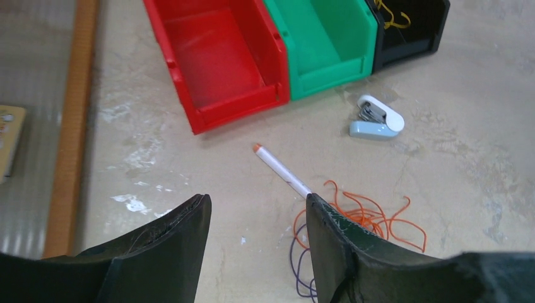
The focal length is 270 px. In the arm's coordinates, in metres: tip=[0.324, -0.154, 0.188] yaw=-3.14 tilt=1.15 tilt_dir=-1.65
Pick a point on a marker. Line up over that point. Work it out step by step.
Marker: pixel (260, 151)
Spot straight below the gripper: (236, 221)
Offset right in the image ≈ 0.025 m
Offset up in the image ≈ 0.081 m
Image right, in the arm's axes = (cos(yaw), sin(yaw)) = (cos(-3.14), sin(-3.14)) = (-1.000, -0.002)
Image up, in the arm's axes = (-sin(yaw), cos(yaw)) = (0.002, -1.000)
Move = offset right · image right + offset up · image up = 0.025 · (-1.000, -0.002) + 0.081 · (0.002, -1.000) = (-0.025, -0.081) m
Target = tip + move = (0.324, -0.154) + (-0.025, -0.081) = (0.299, -0.235) m
Length of the move = √((-0.025)² + (-0.081)²) = 0.085 m
Lined up before moving (within 0.02 m)? 0.085 ≥ 0.02, so no
